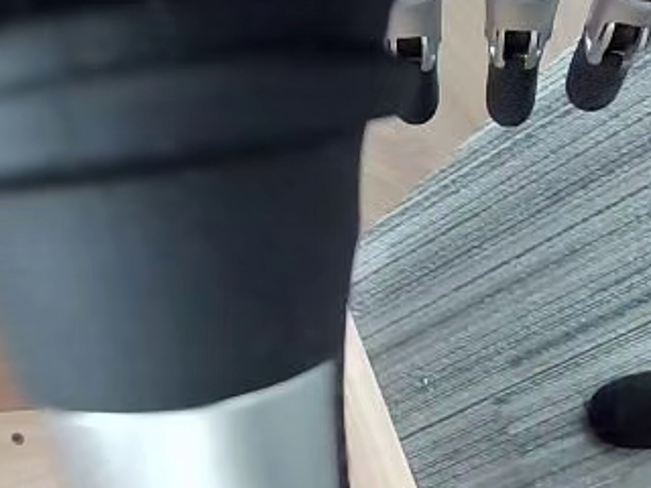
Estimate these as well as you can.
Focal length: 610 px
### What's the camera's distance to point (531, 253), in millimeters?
Roughly 595 millimeters.

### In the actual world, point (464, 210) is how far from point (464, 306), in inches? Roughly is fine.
Roughly 4 inches in a straight line.

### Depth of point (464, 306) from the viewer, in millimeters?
About 628 millimeters.

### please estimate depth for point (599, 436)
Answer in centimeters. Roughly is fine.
The depth is 54 centimeters.

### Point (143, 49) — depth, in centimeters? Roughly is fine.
It's 5 centimeters away.

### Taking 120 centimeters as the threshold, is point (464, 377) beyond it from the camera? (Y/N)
N.

